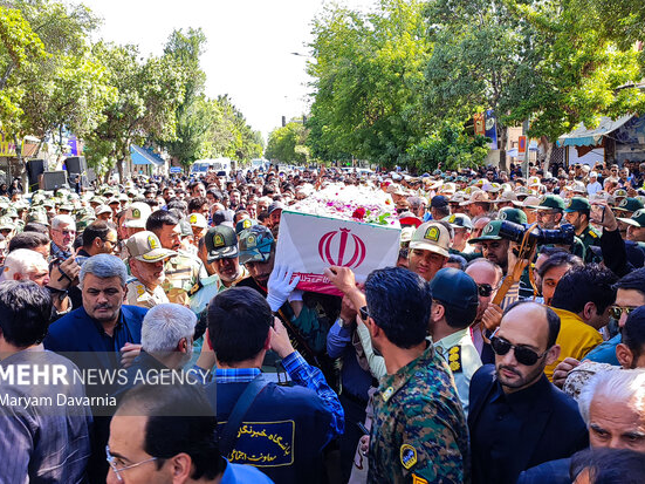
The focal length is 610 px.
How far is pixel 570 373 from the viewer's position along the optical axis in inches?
122

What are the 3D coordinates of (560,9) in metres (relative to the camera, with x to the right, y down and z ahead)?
(8.13, -7.93, 20.96)

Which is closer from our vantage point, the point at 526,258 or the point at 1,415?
the point at 1,415

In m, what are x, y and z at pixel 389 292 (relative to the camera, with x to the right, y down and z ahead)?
(0.30, 0.22, 2.72)

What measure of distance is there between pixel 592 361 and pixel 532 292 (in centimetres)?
261

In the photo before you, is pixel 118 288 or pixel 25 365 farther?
pixel 118 288

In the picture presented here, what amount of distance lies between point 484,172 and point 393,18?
12567 mm

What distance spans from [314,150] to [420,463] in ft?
190

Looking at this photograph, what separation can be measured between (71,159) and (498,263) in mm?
26468

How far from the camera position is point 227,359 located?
2.76 metres

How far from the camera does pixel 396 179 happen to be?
20762mm

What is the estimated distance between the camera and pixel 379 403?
105 inches

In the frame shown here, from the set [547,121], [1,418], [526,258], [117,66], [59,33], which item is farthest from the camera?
[117,66]

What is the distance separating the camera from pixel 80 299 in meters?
5.16

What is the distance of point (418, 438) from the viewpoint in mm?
2437

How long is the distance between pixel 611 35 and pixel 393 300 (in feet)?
37.6

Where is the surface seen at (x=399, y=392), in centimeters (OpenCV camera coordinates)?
(33, 63, 259)

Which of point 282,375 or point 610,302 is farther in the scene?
point 610,302

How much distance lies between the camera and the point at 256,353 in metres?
2.78

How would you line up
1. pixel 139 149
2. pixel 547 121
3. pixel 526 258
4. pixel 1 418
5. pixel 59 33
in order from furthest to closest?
pixel 139 149, pixel 59 33, pixel 547 121, pixel 526 258, pixel 1 418

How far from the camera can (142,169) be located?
6959 centimetres

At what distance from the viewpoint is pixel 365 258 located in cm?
368

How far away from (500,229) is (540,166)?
75.1 ft
